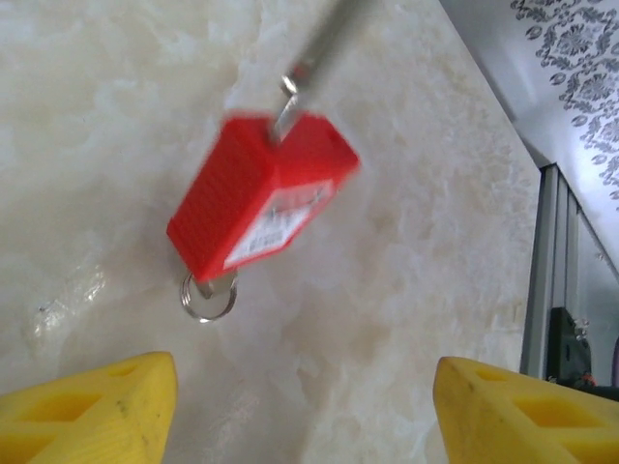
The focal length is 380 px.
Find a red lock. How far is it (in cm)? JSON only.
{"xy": [258, 188], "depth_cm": 8.5}
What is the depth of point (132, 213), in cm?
13.1
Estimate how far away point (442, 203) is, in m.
0.271
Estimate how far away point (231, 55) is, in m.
0.177
